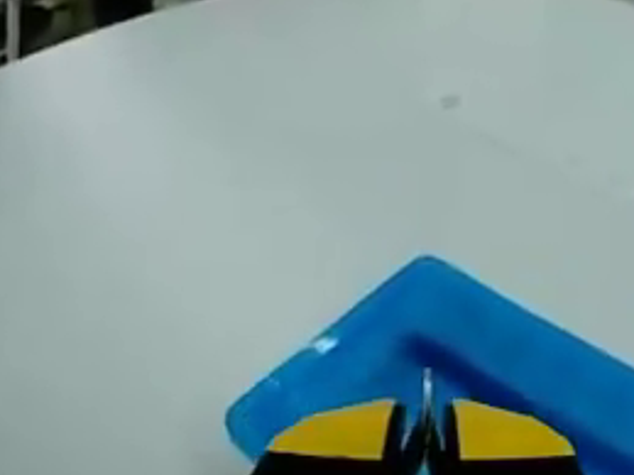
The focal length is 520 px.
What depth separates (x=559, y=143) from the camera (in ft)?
1.298

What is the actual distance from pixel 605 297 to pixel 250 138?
29.5 cm

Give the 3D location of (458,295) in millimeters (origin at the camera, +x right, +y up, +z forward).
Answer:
(63, -27, 226)

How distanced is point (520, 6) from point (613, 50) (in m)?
0.187

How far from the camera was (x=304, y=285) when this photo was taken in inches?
11.83

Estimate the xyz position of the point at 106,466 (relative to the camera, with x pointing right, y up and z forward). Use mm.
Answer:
(-104, -112, 218)

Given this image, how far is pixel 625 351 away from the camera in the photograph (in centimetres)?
24.4

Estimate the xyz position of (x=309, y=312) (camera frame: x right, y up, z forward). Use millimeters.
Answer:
(-5, -41, 286)

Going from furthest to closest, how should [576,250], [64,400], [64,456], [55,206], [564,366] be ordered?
[55,206]
[576,250]
[64,400]
[64,456]
[564,366]

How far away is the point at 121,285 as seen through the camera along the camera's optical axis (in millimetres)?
305

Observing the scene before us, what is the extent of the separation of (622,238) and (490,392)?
16.2 cm

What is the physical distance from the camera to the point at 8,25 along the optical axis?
61.75 inches

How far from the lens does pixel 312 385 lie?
0.691ft

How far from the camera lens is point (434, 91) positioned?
47.2 cm

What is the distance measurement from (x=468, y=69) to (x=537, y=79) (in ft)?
0.245

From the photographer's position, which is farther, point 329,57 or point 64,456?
point 329,57

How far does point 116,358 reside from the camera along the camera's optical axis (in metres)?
0.265

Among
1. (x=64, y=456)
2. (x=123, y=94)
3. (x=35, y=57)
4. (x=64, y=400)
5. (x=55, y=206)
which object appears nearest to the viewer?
(x=64, y=456)

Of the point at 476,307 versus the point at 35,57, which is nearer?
the point at 476,307

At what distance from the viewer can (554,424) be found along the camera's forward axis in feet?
0.709

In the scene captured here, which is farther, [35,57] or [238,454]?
[35,57]

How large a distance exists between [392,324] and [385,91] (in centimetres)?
29.7

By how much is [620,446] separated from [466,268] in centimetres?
14.3
